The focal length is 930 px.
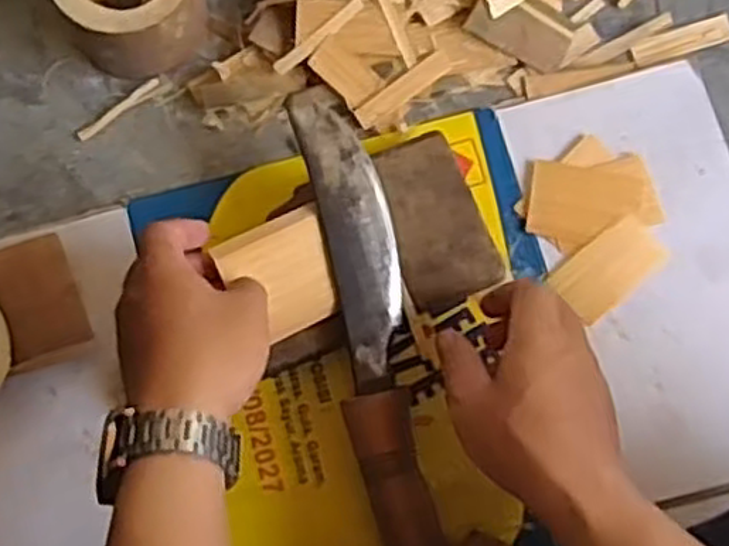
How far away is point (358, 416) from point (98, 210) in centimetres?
22.7

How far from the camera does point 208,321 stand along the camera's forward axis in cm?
45.3

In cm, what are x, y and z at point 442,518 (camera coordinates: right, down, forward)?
(4.8, 15.1, 57.1)

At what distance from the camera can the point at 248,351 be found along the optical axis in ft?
1.51

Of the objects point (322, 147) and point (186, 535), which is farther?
point (322, 147)

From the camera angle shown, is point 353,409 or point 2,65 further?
point 2,65

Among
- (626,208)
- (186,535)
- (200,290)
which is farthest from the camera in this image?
(626,208)

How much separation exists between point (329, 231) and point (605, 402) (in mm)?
189

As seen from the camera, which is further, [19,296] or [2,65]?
[2,65]

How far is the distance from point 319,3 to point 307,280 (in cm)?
19.3

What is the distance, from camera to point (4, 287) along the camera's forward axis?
55.4 cm

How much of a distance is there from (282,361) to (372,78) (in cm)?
20.2

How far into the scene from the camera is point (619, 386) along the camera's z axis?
57.9cm

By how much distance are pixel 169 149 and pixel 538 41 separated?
264mm

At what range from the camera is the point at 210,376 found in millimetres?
436

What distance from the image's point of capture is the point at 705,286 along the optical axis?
0.60 metres

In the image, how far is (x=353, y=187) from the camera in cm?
56.4

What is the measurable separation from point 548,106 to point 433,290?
0.16 m

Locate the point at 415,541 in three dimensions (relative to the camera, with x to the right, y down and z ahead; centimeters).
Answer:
(2.9, 15.6, 53.8)

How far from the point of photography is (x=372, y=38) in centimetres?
62.1

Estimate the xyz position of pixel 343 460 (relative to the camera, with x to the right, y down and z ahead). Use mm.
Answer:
(-13, 117, 579)

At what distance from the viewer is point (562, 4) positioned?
65.2 cm

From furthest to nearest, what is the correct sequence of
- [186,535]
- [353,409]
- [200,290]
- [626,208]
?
[626,208] → [353,409] → [200,290] → [186,535]
